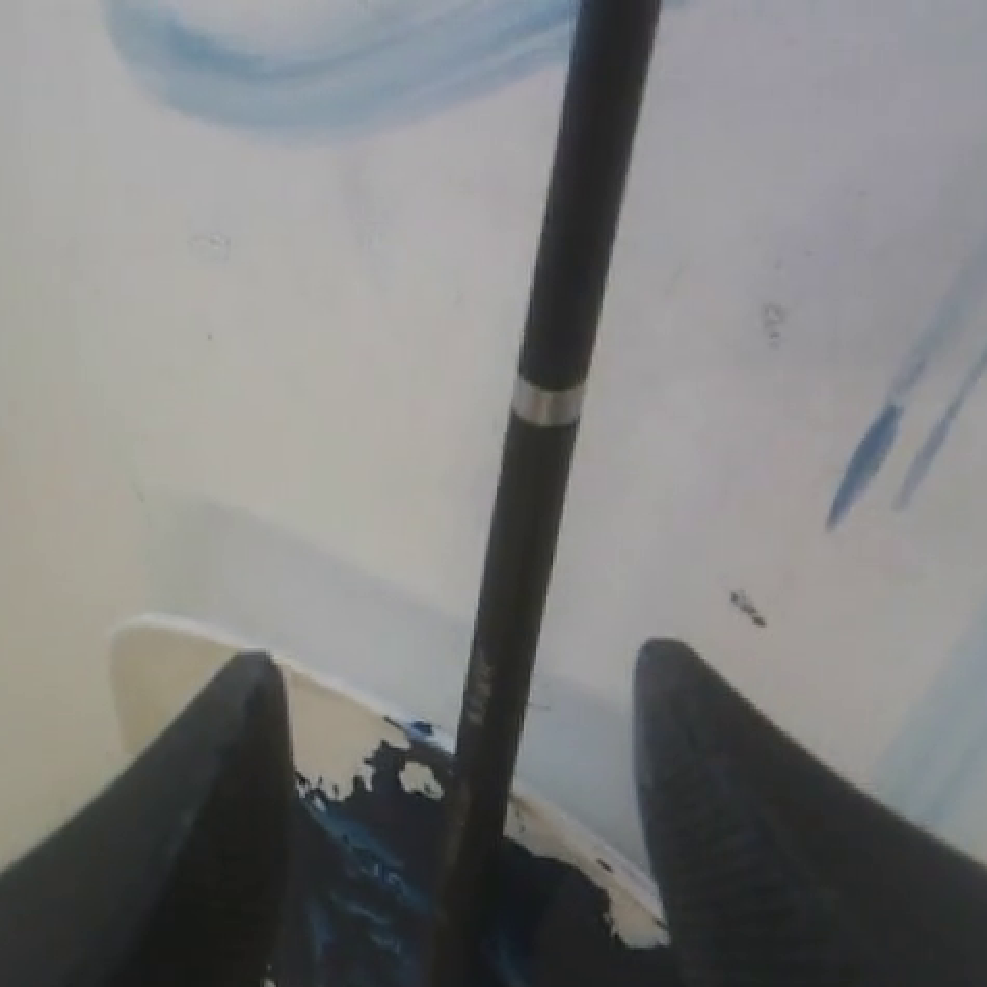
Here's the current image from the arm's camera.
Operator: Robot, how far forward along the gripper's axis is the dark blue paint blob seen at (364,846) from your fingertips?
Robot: 113 mm.
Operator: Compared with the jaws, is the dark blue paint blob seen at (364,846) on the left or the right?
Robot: Left.
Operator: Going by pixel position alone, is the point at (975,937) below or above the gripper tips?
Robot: Below.
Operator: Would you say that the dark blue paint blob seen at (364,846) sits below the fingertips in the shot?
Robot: Yes.
